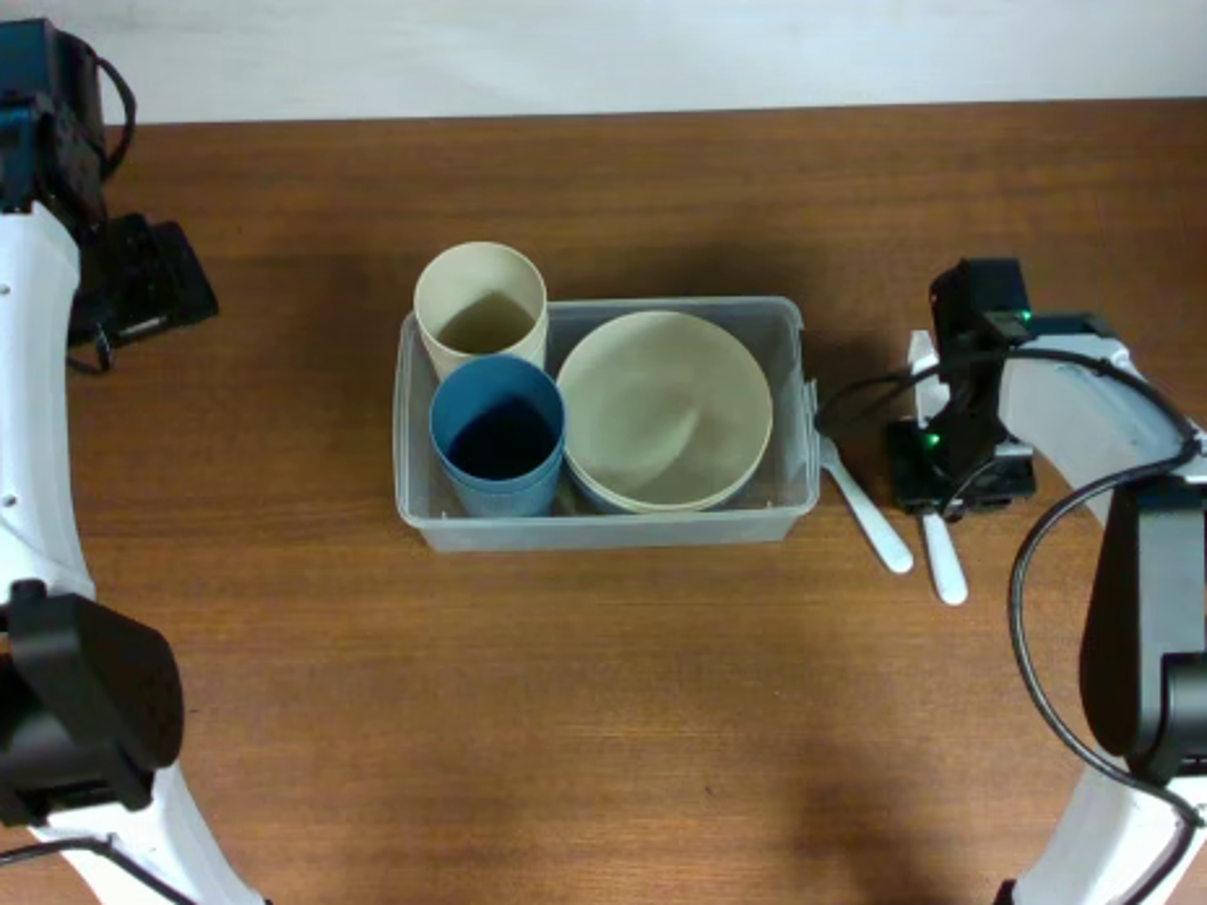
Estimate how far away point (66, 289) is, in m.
0.54
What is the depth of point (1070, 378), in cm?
63.5
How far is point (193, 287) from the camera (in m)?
0.73
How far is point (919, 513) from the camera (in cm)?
88.0
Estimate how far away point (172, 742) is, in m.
0.54
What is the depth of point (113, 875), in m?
0.57
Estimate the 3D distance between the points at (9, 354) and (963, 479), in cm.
61.3
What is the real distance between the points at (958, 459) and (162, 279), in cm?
52.9
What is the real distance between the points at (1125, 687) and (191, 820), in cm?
45.8
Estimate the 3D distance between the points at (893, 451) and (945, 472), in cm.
4.6
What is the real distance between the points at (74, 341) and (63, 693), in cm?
28.6
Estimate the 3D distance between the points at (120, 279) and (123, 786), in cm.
29.0
